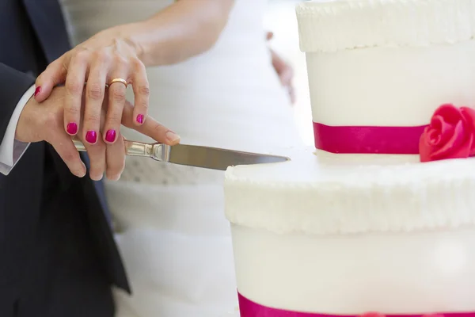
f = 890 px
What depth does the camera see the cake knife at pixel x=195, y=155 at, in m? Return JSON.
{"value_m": 0.978}
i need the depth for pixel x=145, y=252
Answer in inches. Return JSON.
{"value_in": 50.9}
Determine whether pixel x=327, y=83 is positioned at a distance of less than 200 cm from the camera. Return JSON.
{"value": true}
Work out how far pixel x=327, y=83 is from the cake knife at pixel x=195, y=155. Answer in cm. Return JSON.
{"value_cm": 16.5}
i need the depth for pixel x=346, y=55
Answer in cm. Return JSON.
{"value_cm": 90.8}
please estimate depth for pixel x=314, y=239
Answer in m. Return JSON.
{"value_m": 0.802}
